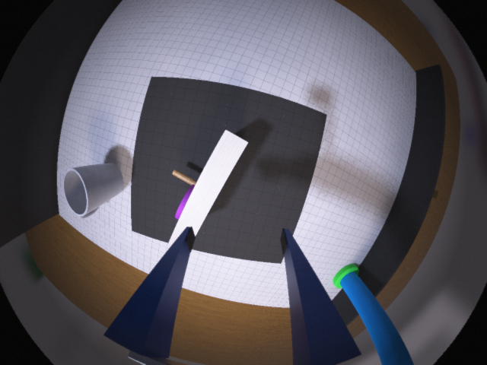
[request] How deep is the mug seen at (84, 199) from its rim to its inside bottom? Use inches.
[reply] 4
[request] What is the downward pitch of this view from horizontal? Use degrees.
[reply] 77
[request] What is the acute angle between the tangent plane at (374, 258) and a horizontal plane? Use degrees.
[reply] 90
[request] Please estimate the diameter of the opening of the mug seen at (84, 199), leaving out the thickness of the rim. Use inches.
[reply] 3
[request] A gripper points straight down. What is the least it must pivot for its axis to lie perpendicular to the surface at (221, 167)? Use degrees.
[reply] 0
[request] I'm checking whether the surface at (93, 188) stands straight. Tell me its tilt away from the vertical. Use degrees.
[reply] 1
